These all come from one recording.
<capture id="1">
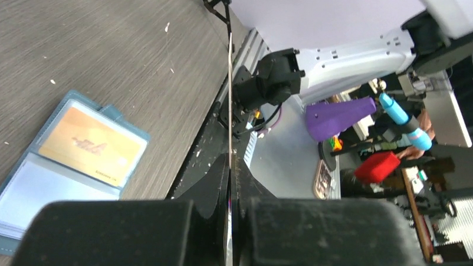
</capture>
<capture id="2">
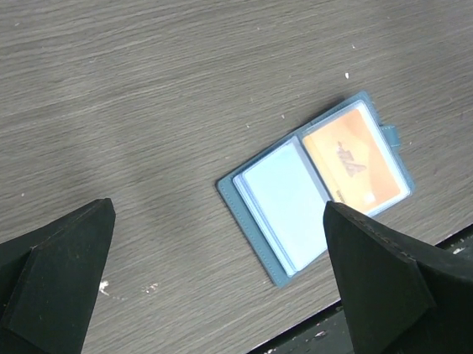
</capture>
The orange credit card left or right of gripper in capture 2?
Right.
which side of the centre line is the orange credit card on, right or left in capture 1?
Left.
